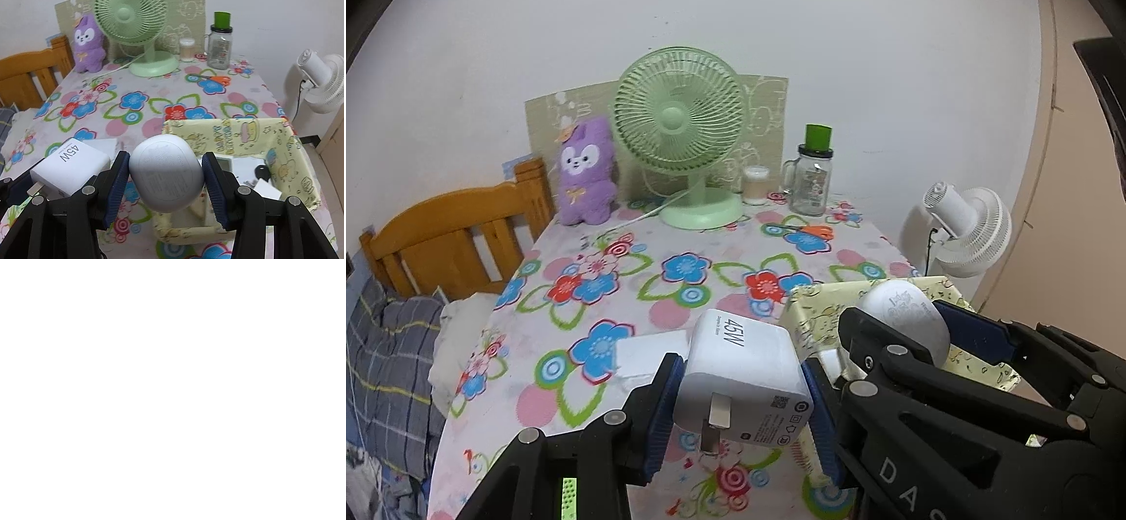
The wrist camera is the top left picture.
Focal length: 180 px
As the crow flies, the bed headboard at column 21, row 78 to the charger at column 71, row 167 is 933 mm.
Between the basket at column 227, row 141 and the green-lidded bottle at column 221, row 43, the object deeper in the scene is the green-lidded bottle.
